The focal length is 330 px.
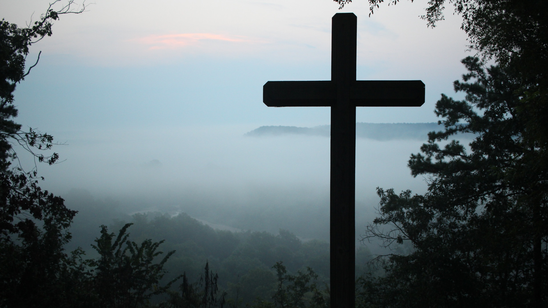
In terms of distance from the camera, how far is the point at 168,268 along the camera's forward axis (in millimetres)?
42594

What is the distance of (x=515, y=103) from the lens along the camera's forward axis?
8.53 m

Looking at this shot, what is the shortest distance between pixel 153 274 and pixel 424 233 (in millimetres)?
7128

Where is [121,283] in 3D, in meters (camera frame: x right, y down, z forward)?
(-2.49, 2.12, 5.32)

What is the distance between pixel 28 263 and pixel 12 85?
4.12 meters

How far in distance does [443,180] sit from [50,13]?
35.4 feet

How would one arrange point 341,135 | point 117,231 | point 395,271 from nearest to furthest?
point 341,135 → point 395,271 → point 117,231

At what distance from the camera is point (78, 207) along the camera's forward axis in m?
70.4

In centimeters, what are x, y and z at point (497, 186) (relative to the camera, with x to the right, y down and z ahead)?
(627, 93, 916)

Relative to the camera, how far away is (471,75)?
406 inches

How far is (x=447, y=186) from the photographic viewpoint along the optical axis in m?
9.49

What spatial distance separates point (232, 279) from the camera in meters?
41.7

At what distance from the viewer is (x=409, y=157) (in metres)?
11.2

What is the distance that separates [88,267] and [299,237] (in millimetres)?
69386

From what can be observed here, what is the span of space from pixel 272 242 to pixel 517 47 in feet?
164

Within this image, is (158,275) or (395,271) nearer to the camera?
(158,275)

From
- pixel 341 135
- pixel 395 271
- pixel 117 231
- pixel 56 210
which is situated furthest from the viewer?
pixel 117 231

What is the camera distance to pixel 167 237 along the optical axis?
54812 mm

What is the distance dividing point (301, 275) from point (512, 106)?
7875 millimetres

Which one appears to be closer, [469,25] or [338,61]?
[338,61]

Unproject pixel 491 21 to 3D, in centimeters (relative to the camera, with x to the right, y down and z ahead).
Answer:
(389, -238, 584)

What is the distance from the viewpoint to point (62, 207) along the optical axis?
233 inches

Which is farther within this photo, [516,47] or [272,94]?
[516,47]
